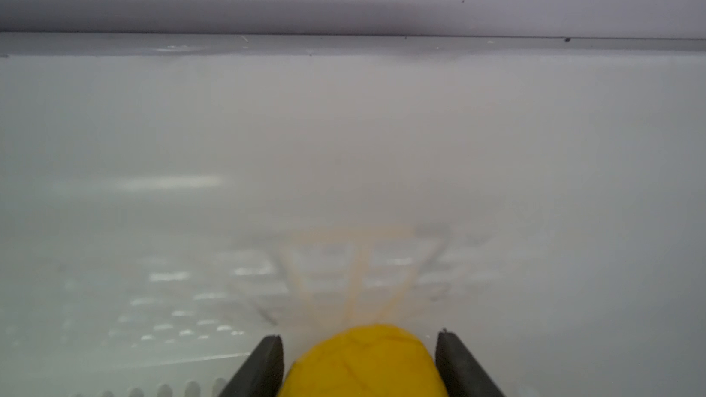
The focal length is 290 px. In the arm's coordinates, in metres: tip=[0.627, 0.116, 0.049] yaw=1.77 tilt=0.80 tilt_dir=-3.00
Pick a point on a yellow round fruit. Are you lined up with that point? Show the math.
Yellow round fruit: pixel (363, 394)
Spot straight below the gripper: (353, 348)
Offset right in the picture ≈ 0.001 m
Offset up in the picture ≈ -0.006 m
Picture right, in the arm's axes = (cos(yaw), sin(yaw)) = (cos(1.77), sin(1.77)) = (-0.198, 0.980)
Picture up, in the arm's axes = (-sin(yaw), cos(yaw)) = (-0.980, -0.198)
Move = offset right * picture right + offset up * picture up = 0.001 * (-0.198, 0.980) + (-0.006) * (-0.980, -0.198) = (0.006, 0.002) m
New position = tip + move = (0.627, 0.116) + (0.006, 0.002) = (0.633, 0.118) m
Length of the move = sqrt(0.006^2 + 0.002^2) = 0.006 m
Lined up (within 0.02 m)? 0.006 < 0.02, so yes
